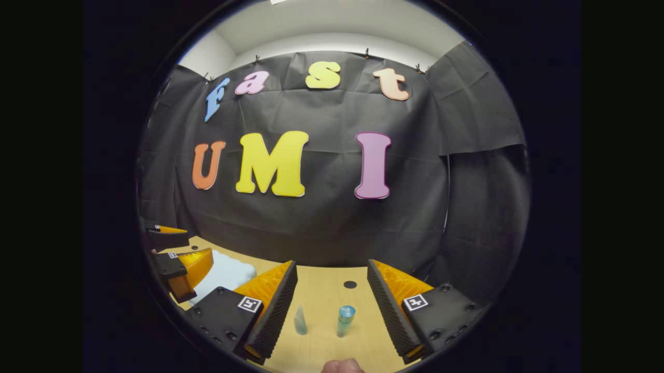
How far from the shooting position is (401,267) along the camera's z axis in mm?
823

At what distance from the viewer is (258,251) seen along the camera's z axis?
2.786ft

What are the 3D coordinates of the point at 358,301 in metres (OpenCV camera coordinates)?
(0.113, 0.427, 0.540)

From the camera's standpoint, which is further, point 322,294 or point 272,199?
point 272,199

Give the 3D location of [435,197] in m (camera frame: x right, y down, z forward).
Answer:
(0.562, -0.032, 0.772)

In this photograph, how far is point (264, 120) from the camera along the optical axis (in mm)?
751

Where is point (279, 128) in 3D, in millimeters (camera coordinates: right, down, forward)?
(-243, -416, 752)

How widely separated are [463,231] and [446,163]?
440 millimetres

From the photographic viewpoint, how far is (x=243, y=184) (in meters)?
0.784

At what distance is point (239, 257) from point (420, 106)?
1415 mm

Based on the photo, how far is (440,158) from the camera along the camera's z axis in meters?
0.772

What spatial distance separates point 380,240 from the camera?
80.5 cm

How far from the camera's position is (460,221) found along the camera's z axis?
0.715 meters

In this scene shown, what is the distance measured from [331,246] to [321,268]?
14.2cm

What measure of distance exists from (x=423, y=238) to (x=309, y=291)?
650mm

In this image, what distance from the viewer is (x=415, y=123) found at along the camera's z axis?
73.7 cm

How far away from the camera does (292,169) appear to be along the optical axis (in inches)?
29.98

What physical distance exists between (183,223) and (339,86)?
1.404 metres

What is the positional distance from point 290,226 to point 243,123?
27.43 inches
